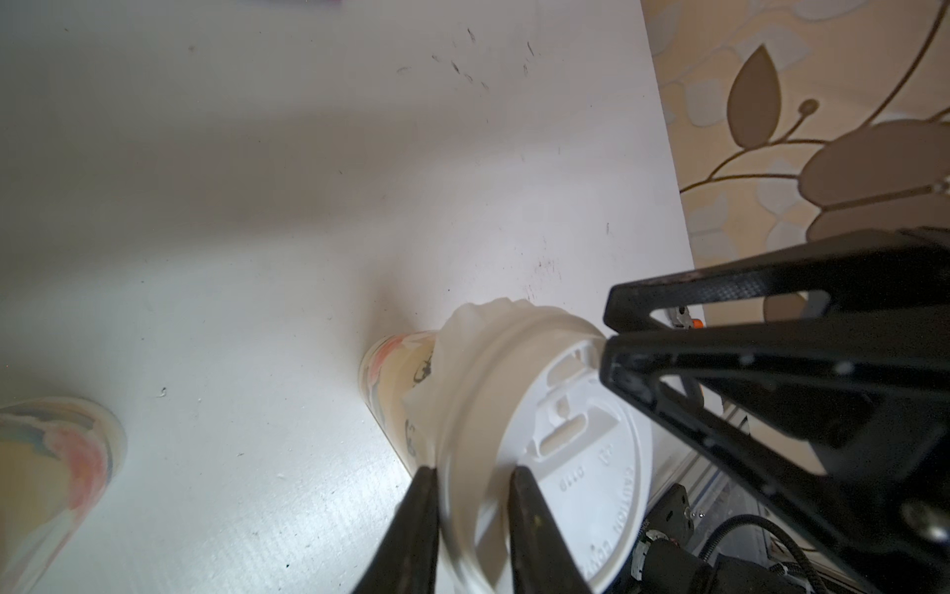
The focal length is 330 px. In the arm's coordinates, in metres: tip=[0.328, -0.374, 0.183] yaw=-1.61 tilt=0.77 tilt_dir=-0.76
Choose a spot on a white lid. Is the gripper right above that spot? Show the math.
White lid: at (536, 413)
Spot straight below the gripper: (474, 484)
Offset right in the picture ≈ 0.014 m
Offset up in the picture ≈ 0.019 m
Picture right, in the arm's axes = (cos(yaw), sin(yaw)) = (cos(-1.61), sin(-1.61)) = (-0.039, -0.999)
Picture up, in the arm's axes = (-sin(yaw), cos(yaw)) = (0.999, -0.039)
Move = offset right * picture right + offset up * picture up = 0.014 * (-0.039, -0.999) + 0.019 * (0.999, -0.039) = (0.018, -0.015) m
Target = tip + move = (0.328, -0.374) + (0.018, -0.015) = (0.346, -0.389) m
Length of the move = sqrt(0.018^2 + (-0.015)^2) = 0.023 m
Lined up (within 0.02 m)? 0.023 >= 0.02, so no
